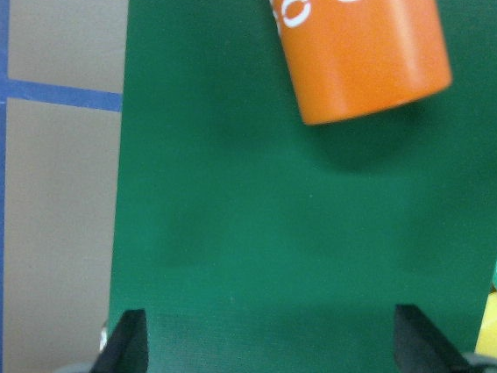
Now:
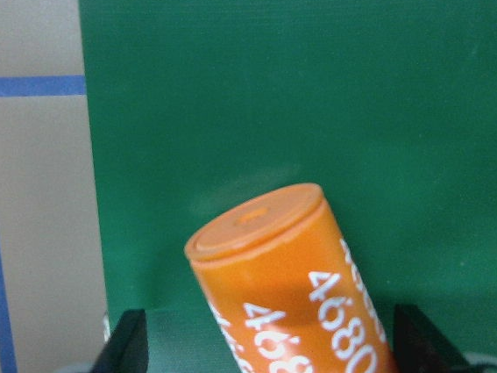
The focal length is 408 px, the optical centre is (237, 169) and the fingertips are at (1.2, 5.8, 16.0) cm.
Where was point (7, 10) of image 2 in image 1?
[47, 20]
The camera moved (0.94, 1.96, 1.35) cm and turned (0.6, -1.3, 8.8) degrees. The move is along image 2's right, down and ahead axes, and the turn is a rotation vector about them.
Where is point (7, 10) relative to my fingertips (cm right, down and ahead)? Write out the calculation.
In image 1: (47, 20)
Lens distortion: small
With the camera's turn undone = (47, 20) rotated by (-0.6, 1.3, -8.8) degrees = (39, 56)
Disparity in y = 56 - 10 = 46 px
Pixels from centre = 56 - 169 = -113 px
Depth = (focal length * move down - pixels from centre * move ahead) / disparity = (408 * 1.96 - (-113) * 1.35) / 46 = (799.68 - (-152.55)) / 46 = 952.23 / 46 = 20.7 cm
Right of the camera = (x - centre x) * depth / focal length = (7 - 237) * 20.7 / 408 = -11.7 cm
Down from the camera = (y - centre y) * depth / focal length = (10 - 169) * 20.7 / 408 = -8.1 cm
Offset = (right, down, depth) - fingertips = (-11.7, -8.1, 20.7) - (1.2, 5.8, 16.0) = (-12.9, -13.9, 4.7) cm
Between the fingers? no
